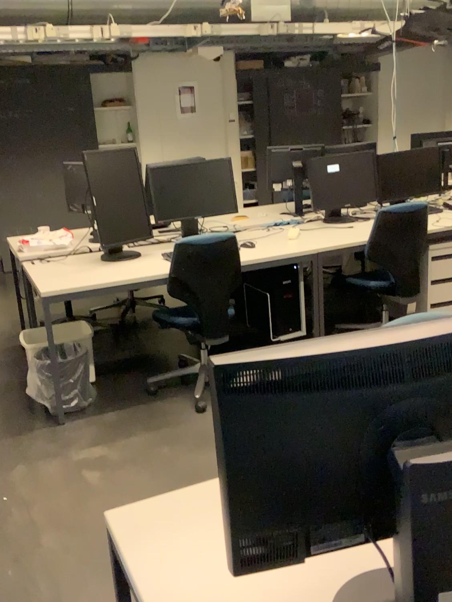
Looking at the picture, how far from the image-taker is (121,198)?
3.72 m

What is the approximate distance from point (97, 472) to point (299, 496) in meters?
2.11

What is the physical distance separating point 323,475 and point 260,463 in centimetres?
10

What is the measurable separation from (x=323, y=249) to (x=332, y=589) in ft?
9.28

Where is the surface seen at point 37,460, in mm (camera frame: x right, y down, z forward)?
(-887, 748, 3022)

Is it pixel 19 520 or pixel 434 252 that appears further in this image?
pixel 434 252

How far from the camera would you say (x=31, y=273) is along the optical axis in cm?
351

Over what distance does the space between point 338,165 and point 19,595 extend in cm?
336

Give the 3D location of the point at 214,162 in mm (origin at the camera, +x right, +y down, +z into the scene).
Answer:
(-70, -899, 4105)

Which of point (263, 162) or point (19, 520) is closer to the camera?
point (19, 520)

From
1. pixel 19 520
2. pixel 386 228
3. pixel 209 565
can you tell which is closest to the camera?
pixel 209 565

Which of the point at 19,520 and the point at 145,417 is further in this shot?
the point at 145,417

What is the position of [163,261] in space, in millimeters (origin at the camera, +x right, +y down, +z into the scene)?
(-353, -226, 3621)

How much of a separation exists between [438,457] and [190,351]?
3027 mm

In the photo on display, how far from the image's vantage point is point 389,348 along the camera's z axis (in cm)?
92

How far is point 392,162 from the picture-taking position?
488cm

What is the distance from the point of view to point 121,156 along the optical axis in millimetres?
3683

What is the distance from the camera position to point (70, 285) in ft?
10.7

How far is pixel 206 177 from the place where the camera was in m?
4.04

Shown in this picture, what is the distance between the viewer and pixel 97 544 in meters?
2.42

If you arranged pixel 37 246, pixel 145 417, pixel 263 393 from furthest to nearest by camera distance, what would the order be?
pixel 37 246 > pixel 145 417 > pixel 263 393

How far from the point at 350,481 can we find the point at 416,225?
10.1ft

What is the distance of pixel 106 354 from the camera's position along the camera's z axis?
13.4 feet
